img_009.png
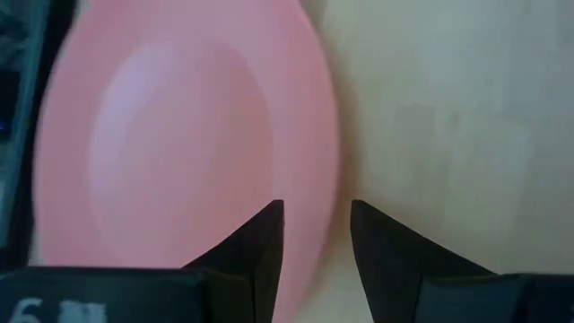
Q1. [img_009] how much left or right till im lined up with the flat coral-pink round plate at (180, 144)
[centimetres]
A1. 8.4 cm to the left, roughly.

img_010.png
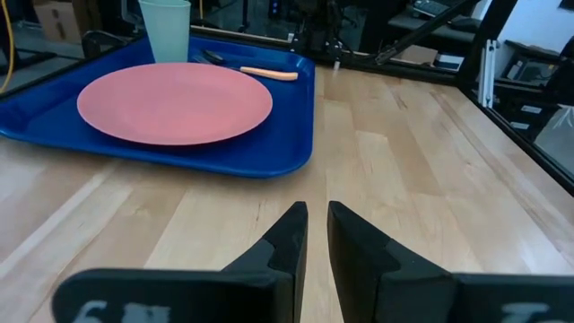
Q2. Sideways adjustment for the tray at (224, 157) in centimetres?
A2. Looks like 8.9 cm to the left.

